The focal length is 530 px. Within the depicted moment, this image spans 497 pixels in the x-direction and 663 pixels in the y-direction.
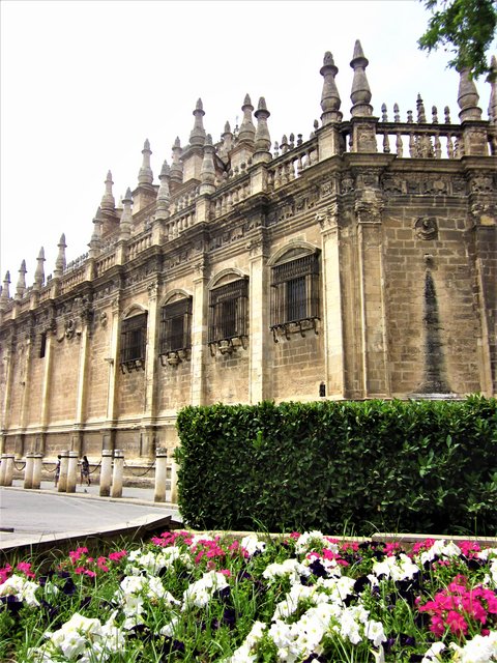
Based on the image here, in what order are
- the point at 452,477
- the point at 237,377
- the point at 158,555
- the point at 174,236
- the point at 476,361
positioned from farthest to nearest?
the point at 174,236
the point at 237,377
the point at 476,361
the point at 452,477
the point at 158,555

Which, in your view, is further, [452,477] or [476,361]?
[476,361]

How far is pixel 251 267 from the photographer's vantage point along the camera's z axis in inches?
600

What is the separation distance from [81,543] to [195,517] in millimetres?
2058

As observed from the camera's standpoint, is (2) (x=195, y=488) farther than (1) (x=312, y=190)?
No

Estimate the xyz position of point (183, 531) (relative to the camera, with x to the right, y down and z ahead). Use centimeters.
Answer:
(-67, 206, 542)

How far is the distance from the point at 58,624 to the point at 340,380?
31.4 feet

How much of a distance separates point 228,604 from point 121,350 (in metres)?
18.1

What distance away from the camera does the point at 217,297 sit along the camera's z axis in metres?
16.2

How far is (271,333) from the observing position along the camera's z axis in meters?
14.4

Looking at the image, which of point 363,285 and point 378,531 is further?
point 363,285

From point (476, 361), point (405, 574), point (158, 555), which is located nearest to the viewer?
point (405, 574)

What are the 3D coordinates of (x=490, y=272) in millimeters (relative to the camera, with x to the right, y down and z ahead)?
(5618, -1359, 12242)

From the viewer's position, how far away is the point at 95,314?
23.2 m

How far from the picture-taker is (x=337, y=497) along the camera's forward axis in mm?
5715

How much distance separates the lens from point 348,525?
5.77 metres

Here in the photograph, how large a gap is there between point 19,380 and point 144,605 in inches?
1124

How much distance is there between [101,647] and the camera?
2547mm

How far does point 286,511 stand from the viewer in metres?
5.98

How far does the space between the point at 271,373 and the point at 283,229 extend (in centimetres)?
401

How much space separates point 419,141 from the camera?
1329cm

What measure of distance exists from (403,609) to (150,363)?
1622cm

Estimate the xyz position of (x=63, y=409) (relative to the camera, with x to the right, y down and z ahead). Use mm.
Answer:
(-8501, 3596, 24234)
